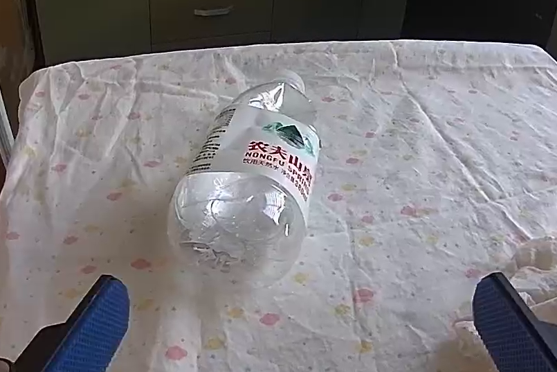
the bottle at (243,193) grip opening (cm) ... 6
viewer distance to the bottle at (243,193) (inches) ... 8
